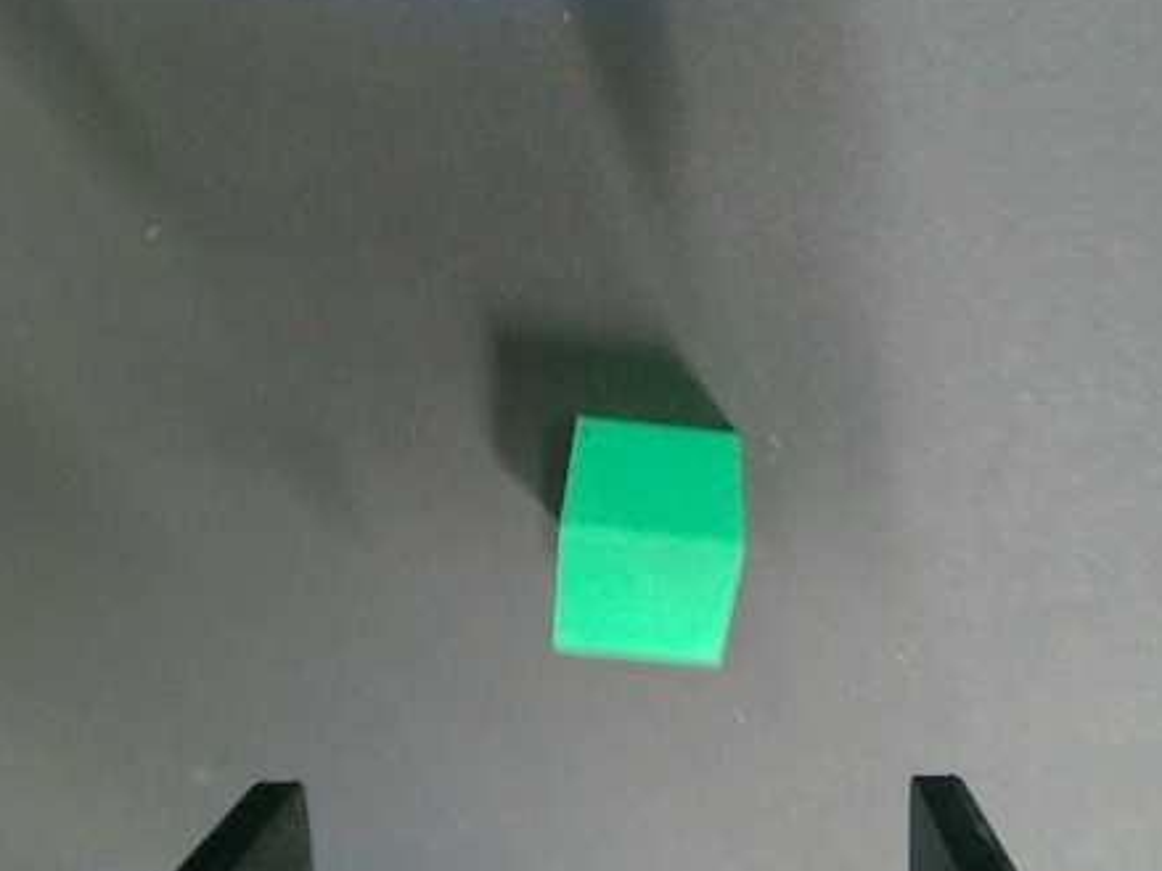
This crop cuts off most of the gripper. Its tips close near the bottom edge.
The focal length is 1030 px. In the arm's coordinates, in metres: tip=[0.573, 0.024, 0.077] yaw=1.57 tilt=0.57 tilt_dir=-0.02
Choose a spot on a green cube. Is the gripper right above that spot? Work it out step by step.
Green cube: at (647, 538)
Where the gripper would land: (627, 624)
Offset right in the picture ≈ 0.005 m
Offset up in the picture ≈ 0.021 m
Picture right, in the arm's axes = (cos(yaw), sin(yaw)) = (cos(1.57), sin(1.57)) = (0.001, 1.000)
Picture up, in the arm's axes = (-sin(yaw), cos(yaw)) = (-1.000, 0.001)
Move = offset right · picture right + offset up · picture up = 0.005 · (0.001, 1.000) + 0.021 · (-1.000, 0.001) = (-0.021, 0.005) m
Target = tip + move = (0.573, 0.024) + (-0.021, 0.005) = (0.552, 0.029) m
Length of the move = √((-0.021)² + 0.005²) = 0.022 m
Lined up (within 0.02 m)? 0.022 ≥ 0.02, so no
